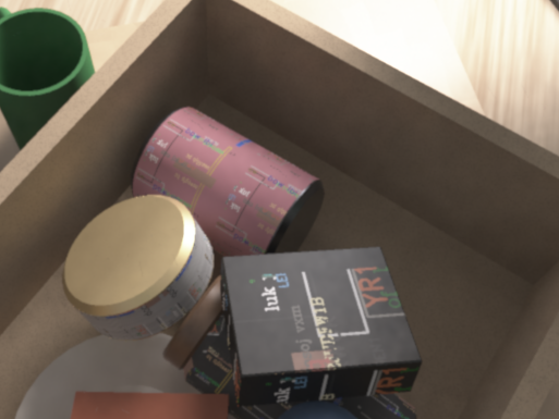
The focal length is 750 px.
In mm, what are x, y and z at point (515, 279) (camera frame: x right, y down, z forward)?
(162, 48, 523)

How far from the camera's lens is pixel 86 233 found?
17.25 inches

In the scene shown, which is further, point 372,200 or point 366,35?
point 366,35

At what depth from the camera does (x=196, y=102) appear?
564mm

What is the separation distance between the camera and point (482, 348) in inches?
19.66

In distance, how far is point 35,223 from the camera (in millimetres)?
441

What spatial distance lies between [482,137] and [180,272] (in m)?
0.187

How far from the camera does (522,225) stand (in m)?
0.477

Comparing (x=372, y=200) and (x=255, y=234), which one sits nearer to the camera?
(x=255, y=234)

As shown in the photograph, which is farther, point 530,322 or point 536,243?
point 536,243

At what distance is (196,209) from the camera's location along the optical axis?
0.464 m

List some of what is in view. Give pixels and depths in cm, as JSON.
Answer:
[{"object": "can", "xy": [228, 185], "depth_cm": 45.7}, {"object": "box", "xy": [315, 327], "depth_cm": 37.1}]

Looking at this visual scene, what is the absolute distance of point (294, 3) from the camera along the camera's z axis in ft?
2.048

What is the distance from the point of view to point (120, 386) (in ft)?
1.533

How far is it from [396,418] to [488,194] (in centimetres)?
15.2

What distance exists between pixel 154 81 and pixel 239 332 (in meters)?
0.194

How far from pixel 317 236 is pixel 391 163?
0.072 metres

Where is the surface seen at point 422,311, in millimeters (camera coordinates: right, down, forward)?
(96, 69, 508)
